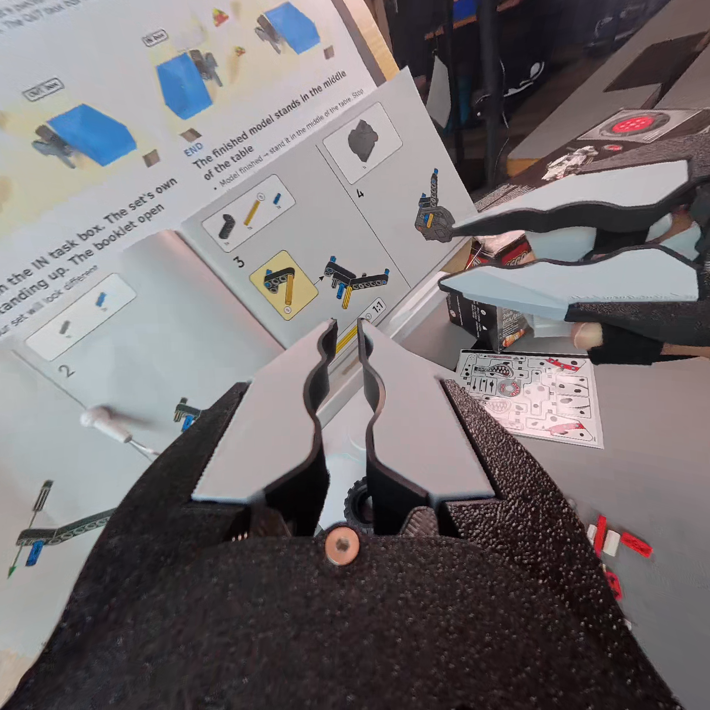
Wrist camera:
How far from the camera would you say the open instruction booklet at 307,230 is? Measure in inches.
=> about 8 in
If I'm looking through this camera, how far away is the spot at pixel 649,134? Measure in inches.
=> about 11 in
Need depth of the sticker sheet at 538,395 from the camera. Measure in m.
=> about 0.31 m
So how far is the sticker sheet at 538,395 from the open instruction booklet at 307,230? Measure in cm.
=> about 28 cm
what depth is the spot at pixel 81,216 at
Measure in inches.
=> about 6 in
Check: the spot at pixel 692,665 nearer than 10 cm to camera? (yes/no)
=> no
